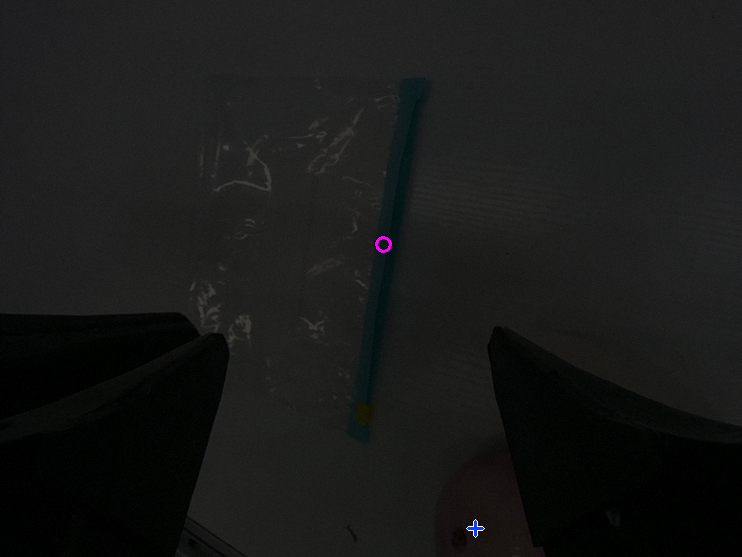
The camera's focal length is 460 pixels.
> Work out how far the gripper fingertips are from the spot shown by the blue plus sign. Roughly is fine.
about 121 mm
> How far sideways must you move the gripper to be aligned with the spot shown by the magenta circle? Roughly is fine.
right: 12 mm
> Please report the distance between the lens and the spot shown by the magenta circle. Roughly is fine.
about 284 mm
